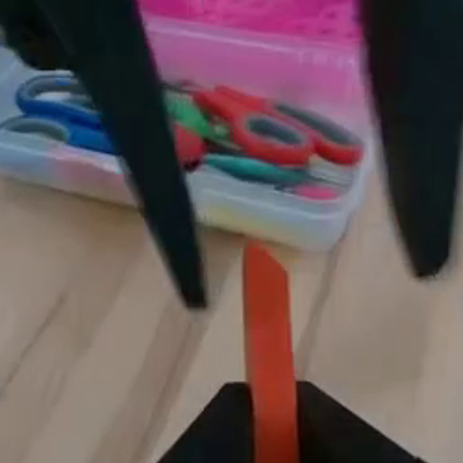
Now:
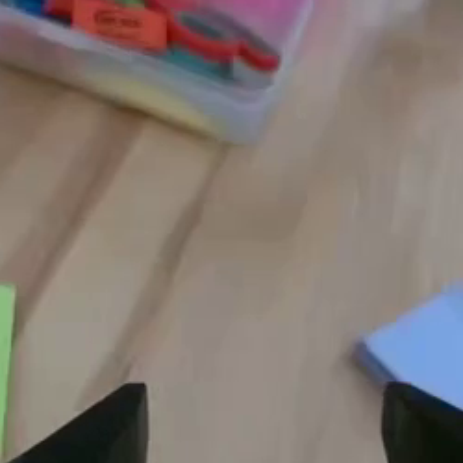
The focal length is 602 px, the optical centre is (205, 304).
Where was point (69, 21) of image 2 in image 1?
hidden
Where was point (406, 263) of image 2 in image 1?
out of view
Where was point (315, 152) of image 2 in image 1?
hidden
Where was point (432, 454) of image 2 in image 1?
on the gripper
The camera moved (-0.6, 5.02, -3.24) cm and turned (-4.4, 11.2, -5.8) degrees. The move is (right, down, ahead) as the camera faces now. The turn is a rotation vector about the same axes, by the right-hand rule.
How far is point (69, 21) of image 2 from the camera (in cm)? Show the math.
Match in image 1: hidden, so can't triangulate
Depth by eye ≈ 31.6 cm
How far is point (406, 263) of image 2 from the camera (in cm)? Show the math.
Match in image 1: out of view, so can't triangulate
Depth by eye ≈ 30.0 cm
